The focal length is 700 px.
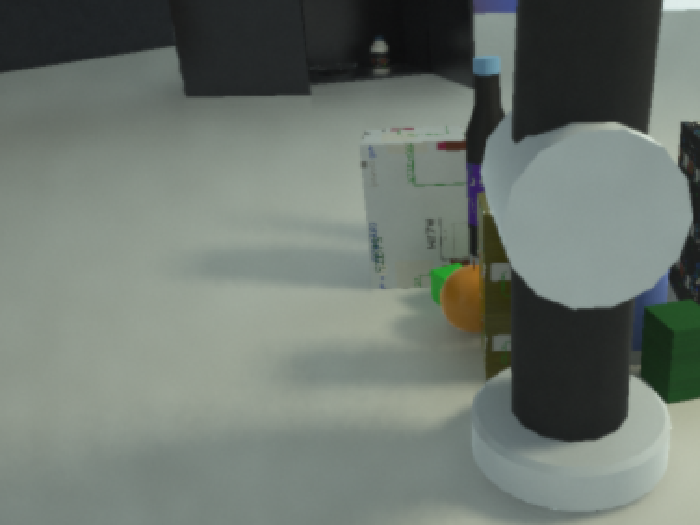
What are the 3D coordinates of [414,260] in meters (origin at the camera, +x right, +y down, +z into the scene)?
(0.071, -0.002, 0.759)

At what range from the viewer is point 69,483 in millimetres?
529

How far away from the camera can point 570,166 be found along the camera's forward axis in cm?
35.9

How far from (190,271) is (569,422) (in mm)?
554

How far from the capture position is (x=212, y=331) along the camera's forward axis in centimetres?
72.5

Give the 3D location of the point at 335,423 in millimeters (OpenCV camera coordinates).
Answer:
(-10, 125, 556)

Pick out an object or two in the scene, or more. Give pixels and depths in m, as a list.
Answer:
- block (680, 351): 0.509 m

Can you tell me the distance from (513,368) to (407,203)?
30.3cm

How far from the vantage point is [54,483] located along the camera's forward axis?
1.743 ft

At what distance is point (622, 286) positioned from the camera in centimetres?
38.3

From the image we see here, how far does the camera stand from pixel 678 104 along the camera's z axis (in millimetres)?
1576

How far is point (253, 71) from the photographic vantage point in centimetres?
206.6

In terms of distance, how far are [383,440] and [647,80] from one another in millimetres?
315

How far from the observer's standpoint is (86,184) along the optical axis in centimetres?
130.1
